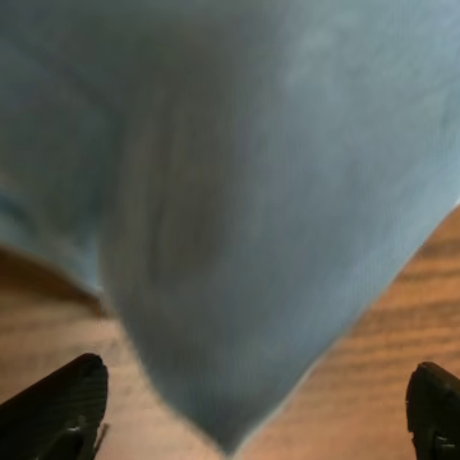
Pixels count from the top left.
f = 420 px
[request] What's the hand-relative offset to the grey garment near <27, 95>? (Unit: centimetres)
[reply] left by 3.7 / up by 6.2 / back by 0.0
